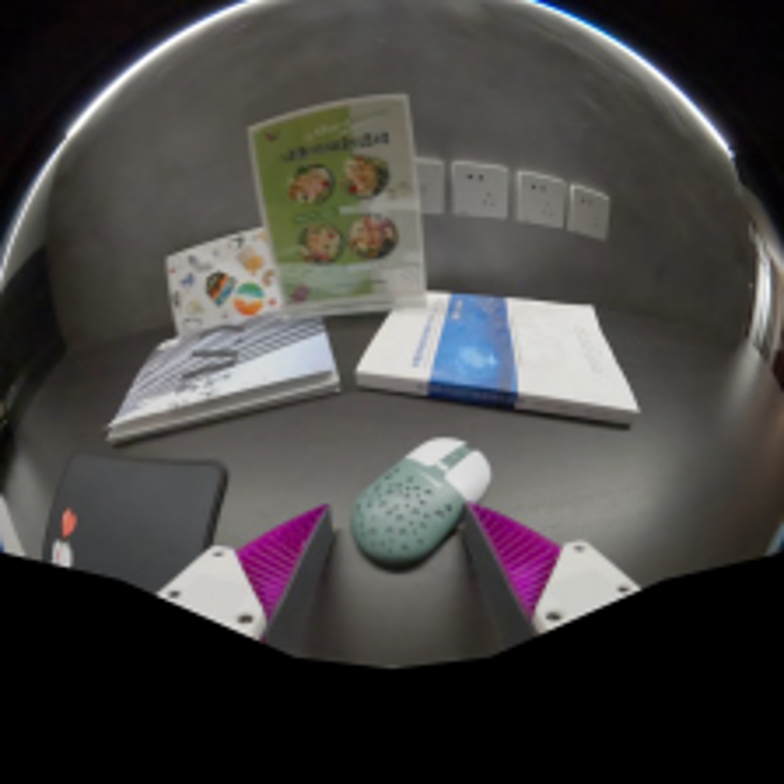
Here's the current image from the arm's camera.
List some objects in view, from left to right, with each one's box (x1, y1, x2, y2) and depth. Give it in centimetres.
1. gray striped book: [108, 318, 340, 444]; 32.6 cm
2. white patterned card: [168, 228, 284, 336]; 42.7 cm
3. green menu sign: [248, 94, 427, 315]; 31.5 cm
4. green and white mouse: [350, 438, 490, 567]; 17.4 cm
5. white and blue book: [357, 290, 640, 424]; 32.5 cm
6. white wall socket: [416, 158, 444, 214]; 36.3 cm
7. white wall socket: [452, 161, 508, 220]; 37.6 cm
8. white wall socket: [518, 172, 567, 228]; 37.2 cm
9. white wall socket: [567, 186, 609, 242]; 37.0 cm

